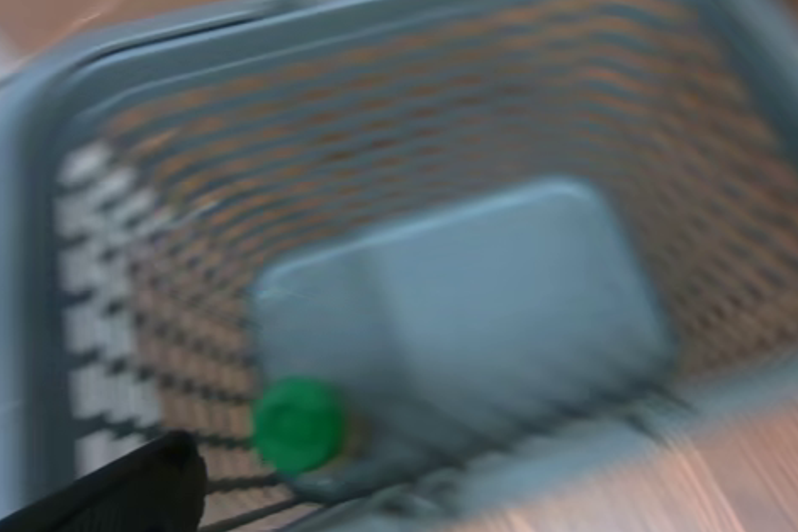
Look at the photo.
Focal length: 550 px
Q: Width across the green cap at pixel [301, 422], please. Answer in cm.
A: Around 6.5cm, I'd say.
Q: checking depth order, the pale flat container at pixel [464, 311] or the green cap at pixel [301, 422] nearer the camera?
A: Pretty sure it's the green cap.
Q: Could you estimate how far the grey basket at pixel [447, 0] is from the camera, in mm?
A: Approximately 340mm.
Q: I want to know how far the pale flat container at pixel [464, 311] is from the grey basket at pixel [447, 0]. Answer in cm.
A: Roughly 26.3cm.
